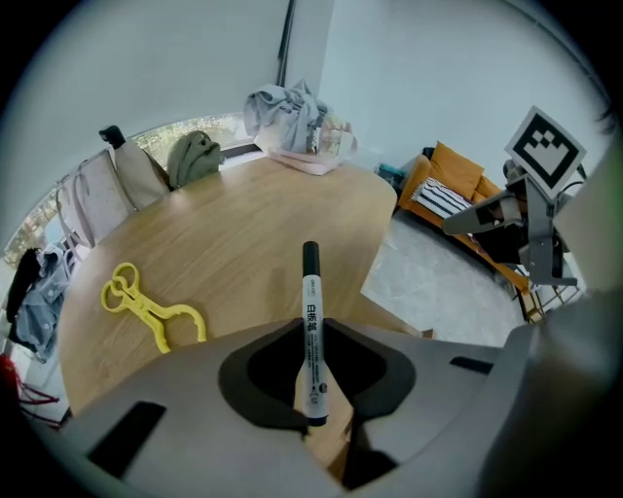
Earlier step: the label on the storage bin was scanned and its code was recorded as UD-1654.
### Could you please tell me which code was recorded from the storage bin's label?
UD-1654

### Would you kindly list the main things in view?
In view are a marker in a gripper, a yellow scissor-like tool, a wooden table, several bags, an orange-brown sofa with cushions, and a black-and-white square marker on another gripper.

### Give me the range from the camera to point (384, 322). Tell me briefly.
Roughly 217 millimeters.

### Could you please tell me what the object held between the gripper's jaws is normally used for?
Writing on a whiteboard

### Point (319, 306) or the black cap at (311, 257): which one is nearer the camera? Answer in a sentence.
I'd say point (319, 306).

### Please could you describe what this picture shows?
A gripper holds a white marker with a black cap above a wooden table that has a yellow scissor-like tool and some bags on or around it, with an orange-brown sofa in the background.

